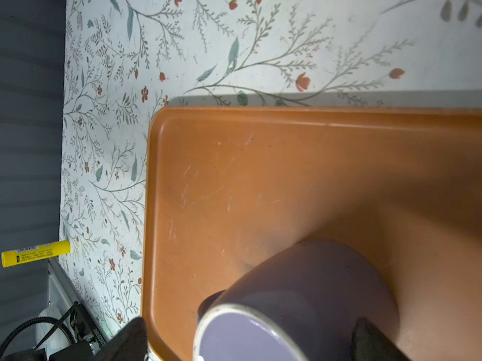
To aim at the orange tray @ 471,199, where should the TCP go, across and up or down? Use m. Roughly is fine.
Right: 0.11 meters, up: 0.03 meters
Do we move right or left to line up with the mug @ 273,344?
Right
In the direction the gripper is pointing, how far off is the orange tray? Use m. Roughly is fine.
About 0.04 meters
